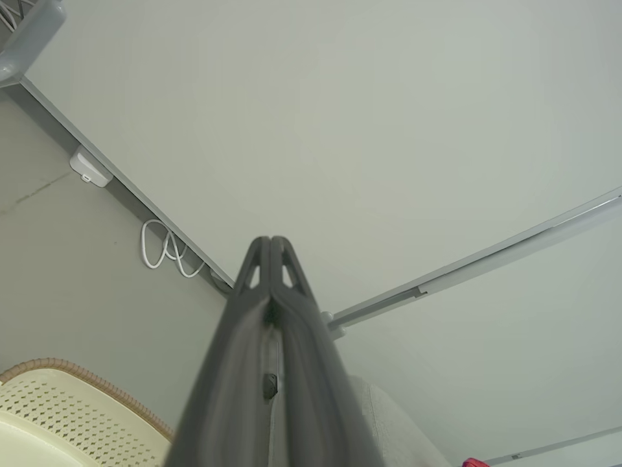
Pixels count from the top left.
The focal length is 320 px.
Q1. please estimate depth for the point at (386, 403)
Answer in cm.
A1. around 68.5cm

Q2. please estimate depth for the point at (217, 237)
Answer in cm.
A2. around 80.5cm

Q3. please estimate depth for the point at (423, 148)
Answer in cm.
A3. around 69.6cm

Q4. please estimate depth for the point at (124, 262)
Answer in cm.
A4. around 68.2cm

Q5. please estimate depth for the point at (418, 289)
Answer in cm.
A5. around 92.6cm

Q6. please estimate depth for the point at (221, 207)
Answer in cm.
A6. around 75.7cm

